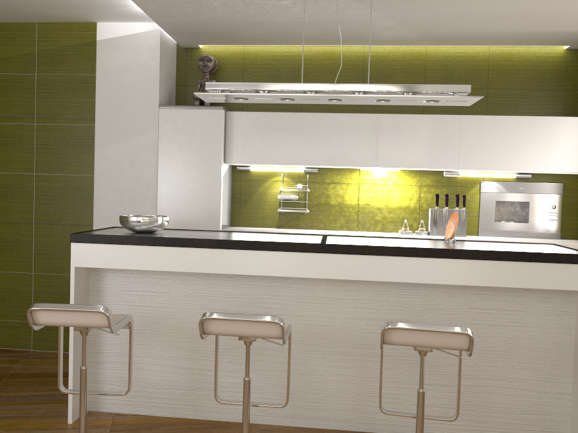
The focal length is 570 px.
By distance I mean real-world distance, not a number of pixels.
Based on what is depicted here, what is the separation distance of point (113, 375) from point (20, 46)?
2895mm

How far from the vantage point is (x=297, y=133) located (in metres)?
4.65

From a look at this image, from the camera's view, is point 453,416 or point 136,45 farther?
point 136,45

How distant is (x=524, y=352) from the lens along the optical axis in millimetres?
3329

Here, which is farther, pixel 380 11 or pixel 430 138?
pixel 430 138

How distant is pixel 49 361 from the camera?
451 centimetres

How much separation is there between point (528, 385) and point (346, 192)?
2.21 meters

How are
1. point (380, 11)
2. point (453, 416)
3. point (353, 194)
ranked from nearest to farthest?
point (453, 416), point (380, 11), point (353, 194)

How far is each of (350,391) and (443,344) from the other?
1022 millimetres

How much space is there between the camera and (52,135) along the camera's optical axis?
4684 mm

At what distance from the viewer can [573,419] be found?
328 cm

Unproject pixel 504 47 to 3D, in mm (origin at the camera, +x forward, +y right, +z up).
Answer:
(4813, 1803, 1419)

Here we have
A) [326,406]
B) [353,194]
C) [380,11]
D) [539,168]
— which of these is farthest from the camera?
[353,194]

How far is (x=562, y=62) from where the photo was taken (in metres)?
4.78

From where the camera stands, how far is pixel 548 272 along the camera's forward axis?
122 inches

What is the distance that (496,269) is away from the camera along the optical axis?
312 centimetres

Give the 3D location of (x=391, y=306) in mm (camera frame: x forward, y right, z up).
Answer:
(3381, 605, -528)

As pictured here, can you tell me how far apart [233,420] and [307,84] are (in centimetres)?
210

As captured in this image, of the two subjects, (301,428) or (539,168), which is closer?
(301,428)

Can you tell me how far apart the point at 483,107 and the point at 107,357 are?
3559mm

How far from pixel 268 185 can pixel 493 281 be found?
2382 mm

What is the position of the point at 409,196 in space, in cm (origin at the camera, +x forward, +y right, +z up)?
(493, 104, 17)

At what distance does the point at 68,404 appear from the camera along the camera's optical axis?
336 centimetres
